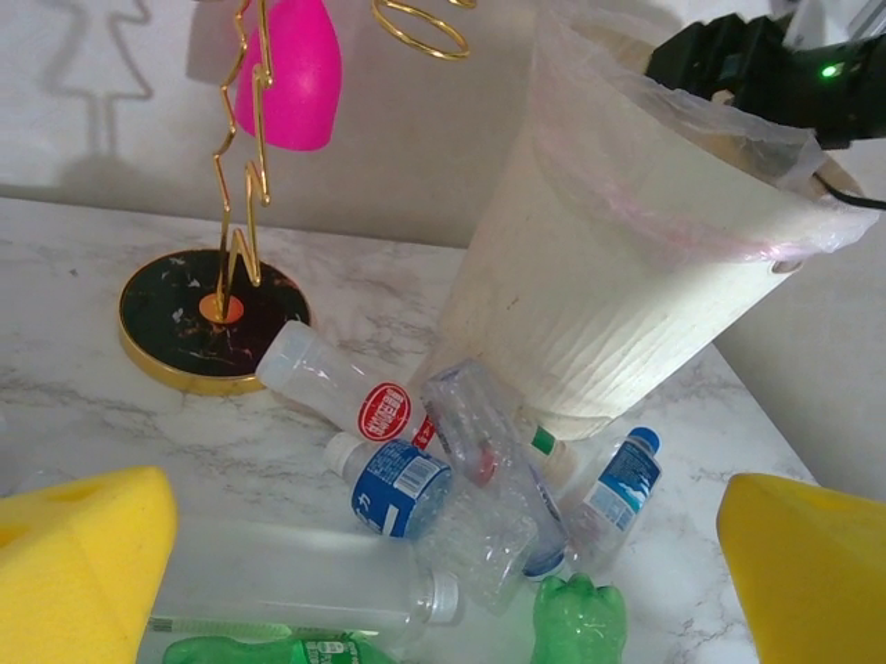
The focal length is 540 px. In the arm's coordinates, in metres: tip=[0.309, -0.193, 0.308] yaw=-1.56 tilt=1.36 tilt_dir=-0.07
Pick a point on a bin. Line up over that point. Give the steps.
Bin: pixel (623, 277)
Where the gripper would land: below the image
Error right in the image ≈ 0.165 m
Error up in the image ≈ 0.255 m
Image right, in the arm's axes = (cos(yaw), sin(yaw)) = (cos(-1.56), sin(-1.56)) = (0.011, -1.000)
Image up, in the arm's axes = (-sin(yaw), cos(yaw)) = (1.000, 0.011)
Move = error right × image right + error up × image up = 0.165 × (0.011, -1.000) + 0.255 × (1.000, 0.011) = (0.257, -0.162) m
Goal = tip + move = (0.309, -0.193) + (0.257, -0.162) = (0.566, -0.355) m
Length of the move = √(0.257² + (-0.162)²) = 0.304 m
Lined up to begin with (within 0.02 m)? 0.304 ≥ 0.02, so no
